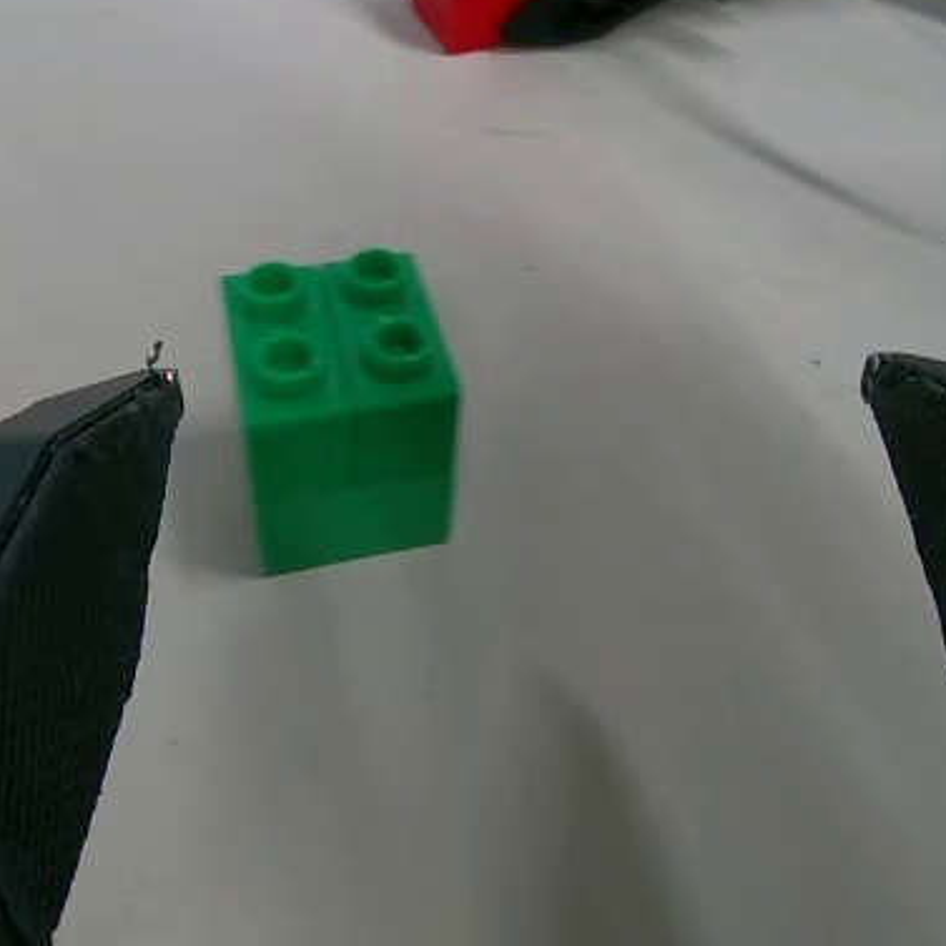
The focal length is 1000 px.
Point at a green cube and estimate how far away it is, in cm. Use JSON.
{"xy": [340, 407], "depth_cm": 13.5}
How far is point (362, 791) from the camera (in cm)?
13.2
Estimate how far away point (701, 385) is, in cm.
19.2
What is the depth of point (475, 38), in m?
0.275
